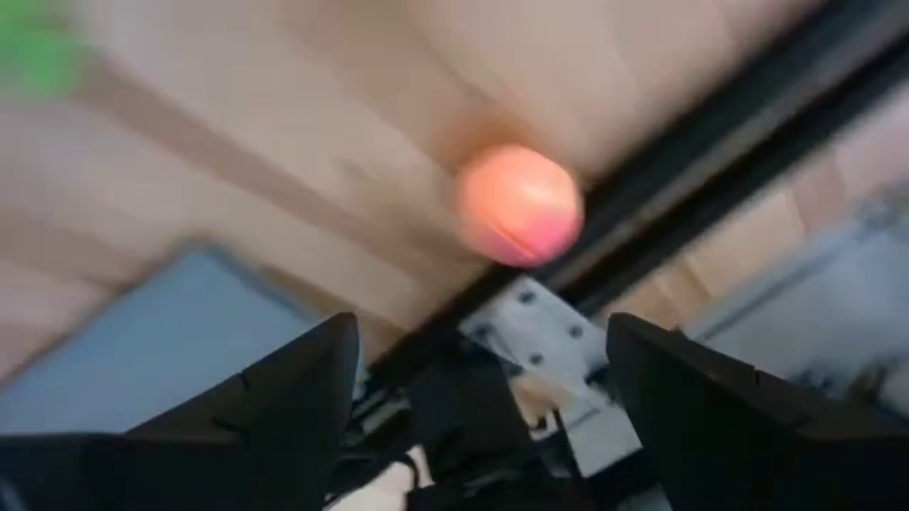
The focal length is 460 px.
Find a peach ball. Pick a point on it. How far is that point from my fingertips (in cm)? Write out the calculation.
Where the fingertips would meet: at (497, 331), depth ~ 10.9 cm
Peach ball: at (519, 203), depth ~ 18.5 cm
Forward = object depth - fingertip depth = 18.5 - 10.9 = 7.6 cm
Right of the fingertips ~ 1.6 cm
Down from the fingertips ~ -3.8 cm
Distance = sqrt(forward**2 + right**2 + down**2) = sqrt(7.6**2 + 1.6**2 + (-3.8)**2) = 8.6 cm
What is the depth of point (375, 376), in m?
0.277
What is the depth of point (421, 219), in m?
0.225
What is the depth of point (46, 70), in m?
0.136
